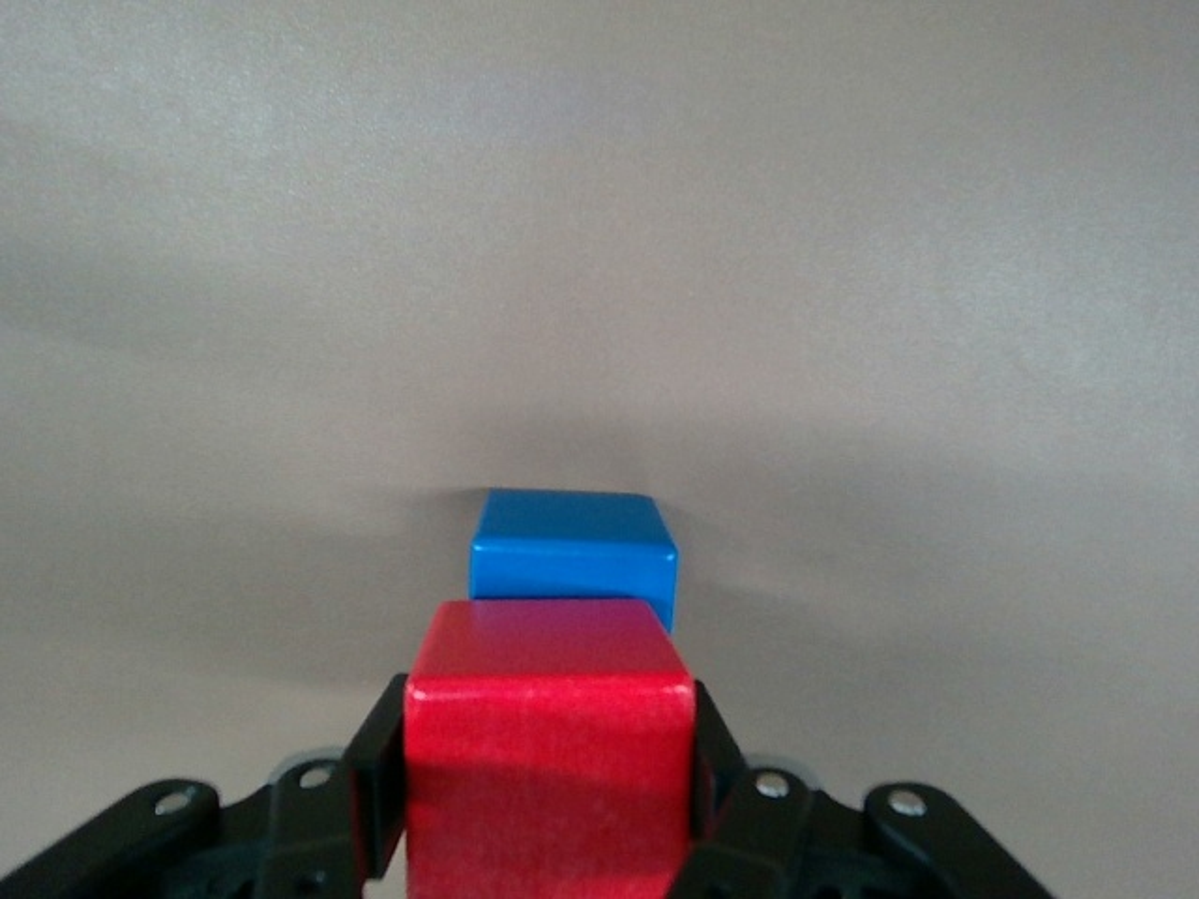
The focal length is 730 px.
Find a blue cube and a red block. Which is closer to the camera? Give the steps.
Blue cube: at (572, 547), depth ≈ 17.3 cm
Red block: at (547, 768), depth ≈ 12.8 cm
Comparison: 12.8 < 17.3
Closer to the camera: red block
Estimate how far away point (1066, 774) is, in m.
0.250
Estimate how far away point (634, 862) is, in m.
0.133
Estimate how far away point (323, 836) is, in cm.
10.1
